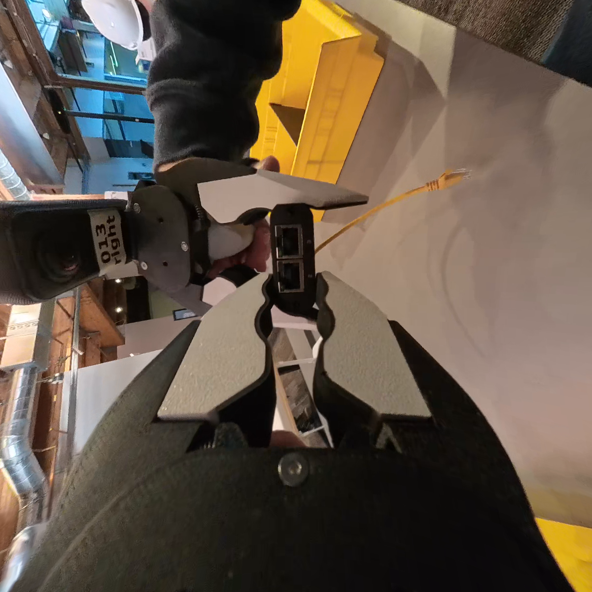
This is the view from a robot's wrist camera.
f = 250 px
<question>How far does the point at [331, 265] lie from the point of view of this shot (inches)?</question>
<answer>I'd say 20.8 in.</answer>
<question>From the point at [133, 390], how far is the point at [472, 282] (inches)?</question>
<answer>About 12.5 in, straight-line.</answer>
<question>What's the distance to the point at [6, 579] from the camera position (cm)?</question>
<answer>I'd estimate 184.1 cm.</answer>
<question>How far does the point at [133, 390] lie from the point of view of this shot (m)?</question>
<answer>I'd estimate 0.068 m.</answer>
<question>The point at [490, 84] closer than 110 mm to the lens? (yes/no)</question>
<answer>no</answer>
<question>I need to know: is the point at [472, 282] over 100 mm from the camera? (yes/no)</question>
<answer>yes</answer>
